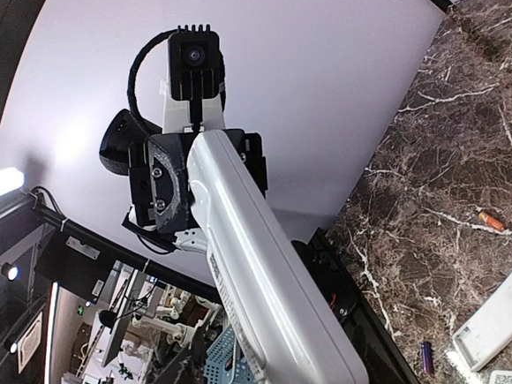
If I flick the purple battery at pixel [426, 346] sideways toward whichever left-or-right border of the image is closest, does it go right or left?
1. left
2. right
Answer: 2
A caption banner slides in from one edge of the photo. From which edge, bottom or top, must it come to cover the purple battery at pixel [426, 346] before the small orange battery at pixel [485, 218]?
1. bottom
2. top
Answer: 1
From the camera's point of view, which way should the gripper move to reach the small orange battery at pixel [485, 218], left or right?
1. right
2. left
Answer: 1
